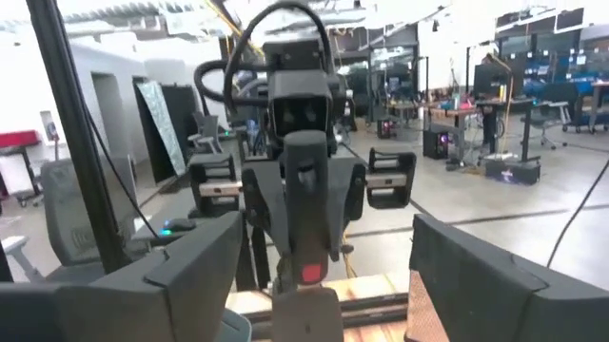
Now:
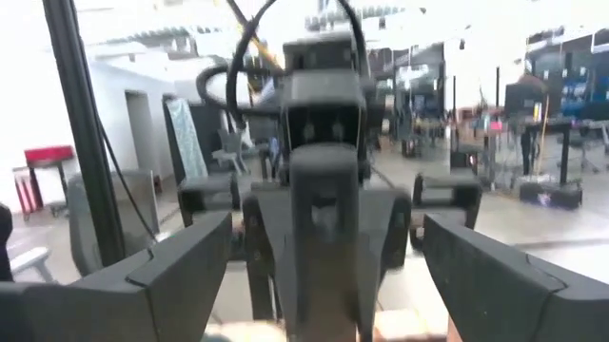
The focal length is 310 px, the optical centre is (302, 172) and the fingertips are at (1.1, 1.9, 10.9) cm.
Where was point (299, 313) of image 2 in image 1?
[290, 247]
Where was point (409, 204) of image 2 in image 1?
[364, 168]
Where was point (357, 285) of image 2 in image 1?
[328, 224]
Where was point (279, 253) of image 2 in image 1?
[273, 207]
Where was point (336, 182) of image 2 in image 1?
[312, 154]
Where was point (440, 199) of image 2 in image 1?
[388, 167]
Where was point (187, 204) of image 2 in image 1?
[195, 176]
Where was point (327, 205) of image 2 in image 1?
[307, 170]
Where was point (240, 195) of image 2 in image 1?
[235, 167]
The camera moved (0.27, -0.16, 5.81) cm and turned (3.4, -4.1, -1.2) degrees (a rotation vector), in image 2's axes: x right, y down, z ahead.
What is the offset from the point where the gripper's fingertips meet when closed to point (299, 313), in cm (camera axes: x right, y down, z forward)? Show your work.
In image 1: (290, 247)
Lens distortion: small
Without the rotation = (290, 247) rotated by (-3.4, 4.1, 1.2) degrees = (310, 267)
Parallax in y = 267 - 313 = -46 px
Pixels from centre = 267 - 172 = 95 px
Depth = (focal length * move down - pixels from centre * move ahead) / parallax = (310 * (-0.16) - 95 * 5.81) / (-46) = (-49.6 - 551.95) / (-46) = -601.55 / (-46) = 13.1 cm
Right of the camera = (x - centre x) * depth / focal length = (299 - 302) * 13.1 / 310 = -0.1 cm
Down from the camera = (y - centre y) * depth / focal length = (313 - 172) * 13.1 / 310 = 6.0 cm
Offset = (right, down, depth) - fingertips = (-0.1, 6.0, 13.1) - (1.1, 1.9, 10.9) = (-1.2, 4.1, 2.2) cm
Between the fingers? no
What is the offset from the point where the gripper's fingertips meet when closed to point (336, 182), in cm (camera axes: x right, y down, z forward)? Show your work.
In image 1: (312, 154)
Lens distortion: small
Without the rotation = (312, 154) rotated by (-3.4, 4.1, 1.2) degrees = (334, 173)
Parallax in y = 173 - 182 = -9 px, too small to triangulate
Depth: about 10.7 cm
Right of the camera = (x - centre x) * depth / focal length = (336 - 302) * 10.7 / 310 = 1.2 cm
Down from the camera = (y - centre y) * depth / focal length = (182 - 172) * 10.7 / 310 = 0.3 cm
Offset = (right, down, depth) - fingertips = (1.2, 0.3, 10.7) - (1.1, 1.9, 10.9) = (0.1, -1.6, -0.2) cm
Between the fingers? maybe
